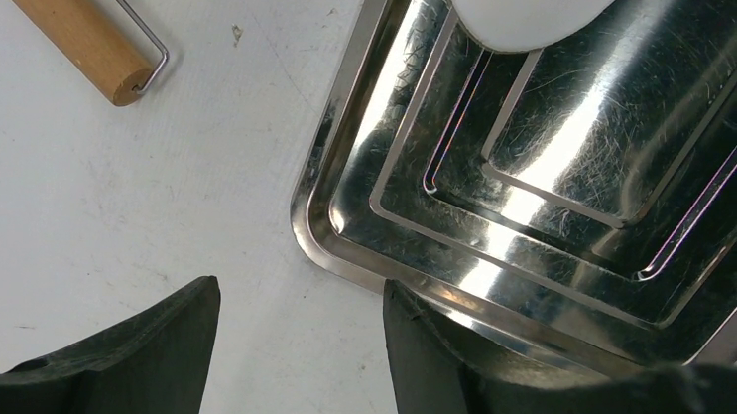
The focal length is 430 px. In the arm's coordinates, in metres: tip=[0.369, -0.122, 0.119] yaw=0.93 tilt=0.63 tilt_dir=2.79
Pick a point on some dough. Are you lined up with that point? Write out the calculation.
Dough: pixel (516, 23)
Spot straight below the gripper: (345, 214)
Offset right in the picture: about 0.080 m
Offset up in the picture: about 0.100 m
Picture right, in the arm's axes = (cos(yaw), sin(yaw)) = (cos(0.93), sin(0.93)) = (0.598, 0.802)
Picture up, in the arm's axes = (-sin(yaw), cos(yaw)) = (-0.802, 0.598)
Move = offset right * picture right + offset up * picture up = 0.080 * (0.598, 0.802) + 0.100 * (-0.802, 0.598) = (-0.032, 0.124) m
Target = tip + move = (0.369, -0.122) + (-0.032, 0.124) = (0.337, 0.002) m
Length of the move = sqrt((-0.032)^2 + 0.124^2) = 0.128 m
Lined up (within 0.02 m)? 0.128 >= 0.02, so no
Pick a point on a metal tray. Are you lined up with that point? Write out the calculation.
Metal tray: pixel (516, 183)
Spot straight below the gripper: (345, 214)
Offset right in the picture: about 0.091 m
Offset up in the picture: about 0.023 m
Picture right, in the arm's axes = (cos(yaw), sin(yaw)) = (cos(0.93), sin(0.93)) = (0.598, 0.802)
Picture up, in the arm's axes = (-sin(yaw), cos(yaw)) = (-0.802, 0.598)
Move = offset right * picture right + offset up * picture up = 0.091 * (0.598, 0.802) + 0.023 * (-0.802, 0.598) = (0.036, 0.087) m
Target = tip + move = (0.369, -0.122) + (0.036, 0.087) = (0.405, -0.035) m
Length of the move = sqrt(0.036^2 + 0.087^2) = 0.094 m
Lined up (within 0.02 m)? 0.094 >= 0.02, so no
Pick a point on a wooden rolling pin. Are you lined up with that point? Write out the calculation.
Wooden rolling pin: pixel (63, 14)
Spot straight below the gripper: (345, 214)
Offset right in the picture: about -0.150 m
Offset up in the picture: about 0.108 m
Picture right, in the arm's axes = (cos(yaw), sin(yaw)) = (cos(0.93), sin(0.93)) = (0.598, 0.802)
Picture up, in the arm's axes = (-sin(yaw), cos(yaw)) = (-0.802, 0.598)
Move = offset right * picture right + offset up * picture up = -0.150 * (0.598, 0.802) + 0.108 * (-0.802, 0.598) = (-0.176, -0.056) m
Target = tip + move = (0.369, -0.122) + (-0.176, -0.056) = (0.193, -0.178) m
Length of the move = sqrt((-0.176)^2 + (-0.056)^2) = 0.185 m
Lined up (within 0.02 m)? 0.185 >= 0.02, so no
